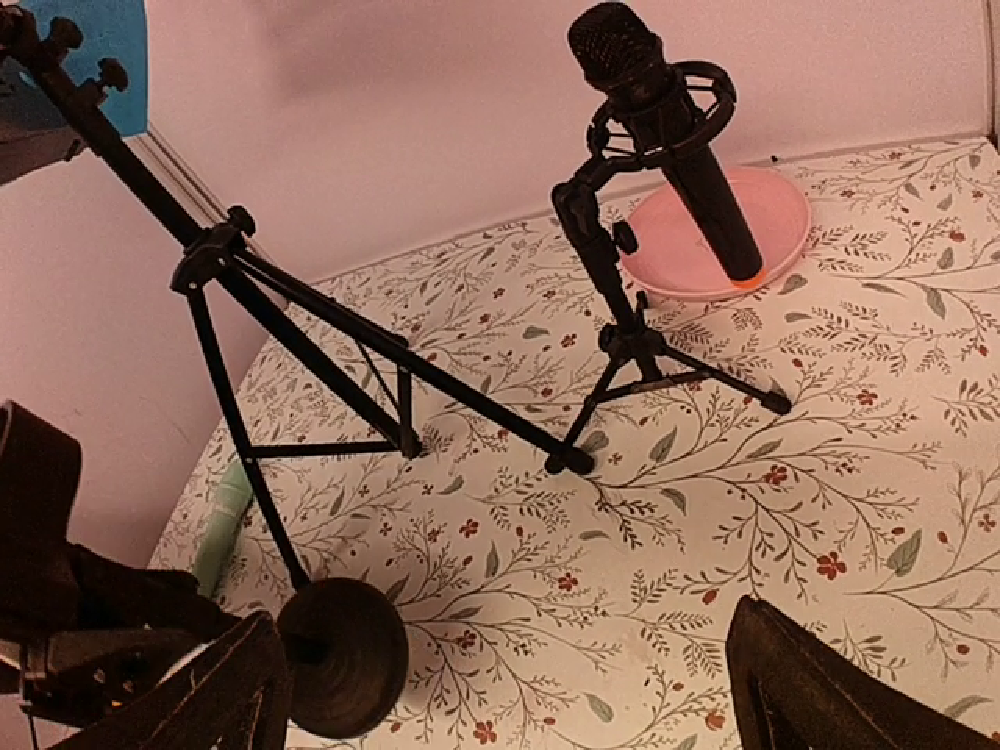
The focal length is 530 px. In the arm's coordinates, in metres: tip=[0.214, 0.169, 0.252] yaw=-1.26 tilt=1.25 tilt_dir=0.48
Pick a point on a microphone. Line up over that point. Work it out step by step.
Microphone: pixel (619, 55)
Going straight down, the gripper lands at: (708, 717)
Gap right in the picture ≈ 0.080 m (measured parallel to the ground, though from here the point appears left of the landing spot)
Gap up in the picture ≈ 0.261 m
Picture right, in the arm's axes = (cos(yaw), sin(yaw)) = (cos(-1.26), sin(-1.26)) = (0.306, -0.952)
Picture up, in the arm's axes = (-sin(yaw), cos(yaw)) = (0.952, 0.306)
Move = gap right · picture right + gap up · picture up = 0.080 · (0.306, -0.952) + 0.261 · (0.952, 0.306) = (0.273, 0.004) m
Goal = tip + move = (0.214, 0.169) + (0.273, 0.004) = (0.487, 0.173) m
Distance to move = √(0.273² + 0.004²) = 0.273 m
Lined up already (within 0.02 m)? 0.273 ≥ 0.02, so no
